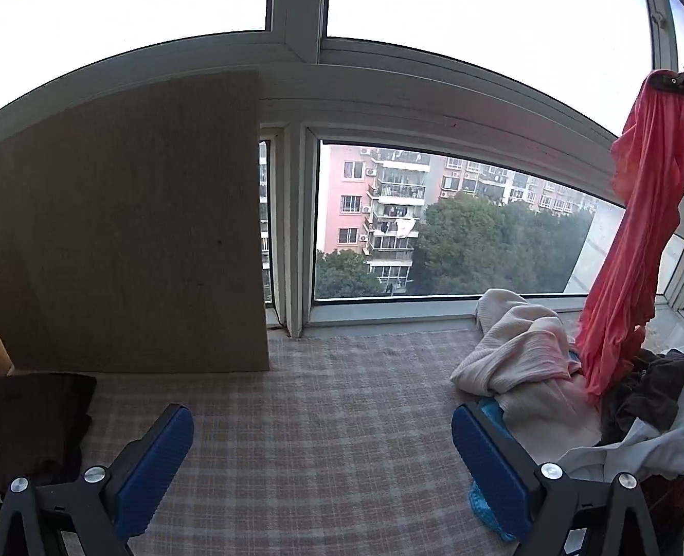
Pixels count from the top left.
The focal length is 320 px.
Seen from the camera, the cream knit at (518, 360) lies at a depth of 15.6 in.
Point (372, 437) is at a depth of 14.7 in.
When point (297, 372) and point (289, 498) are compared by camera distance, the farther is point (297, 372).
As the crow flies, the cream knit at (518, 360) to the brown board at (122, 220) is 22.1 in.
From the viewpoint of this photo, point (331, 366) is 18.7 in away.
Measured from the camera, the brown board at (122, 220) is 12.7 in away.
